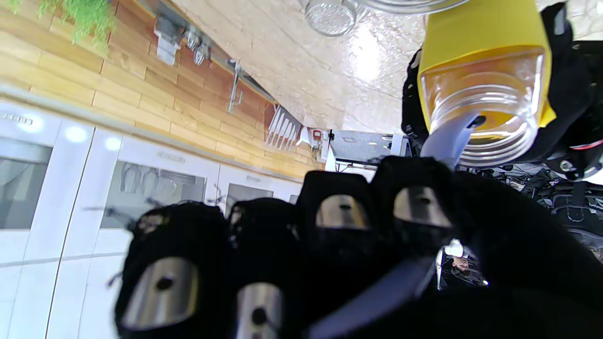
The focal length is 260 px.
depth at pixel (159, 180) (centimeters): 52.4
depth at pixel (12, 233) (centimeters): 33.5
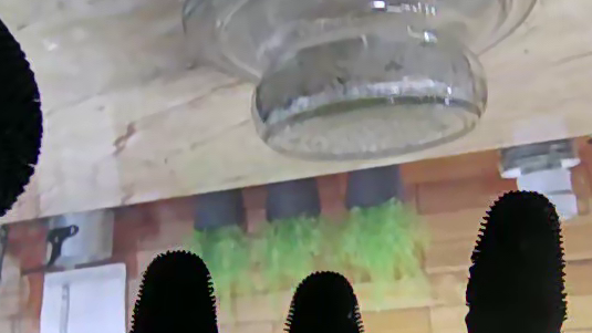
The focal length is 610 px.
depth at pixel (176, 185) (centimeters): 44.3
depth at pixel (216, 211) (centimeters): 61.6
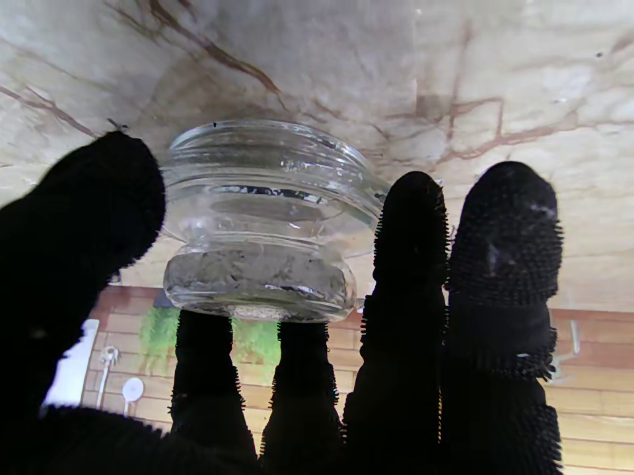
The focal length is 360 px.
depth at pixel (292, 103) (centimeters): 9.5
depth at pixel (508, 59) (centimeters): 7.7
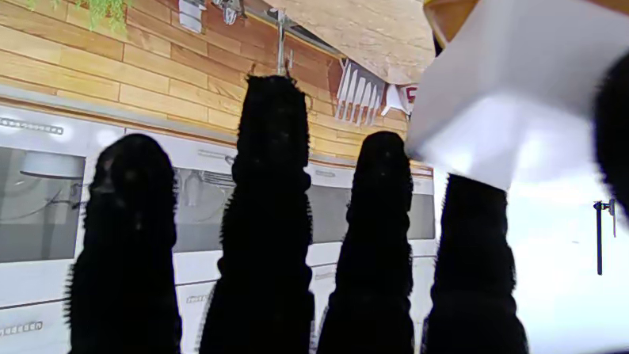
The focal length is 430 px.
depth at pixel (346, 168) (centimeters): 99.4
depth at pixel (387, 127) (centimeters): 108.9
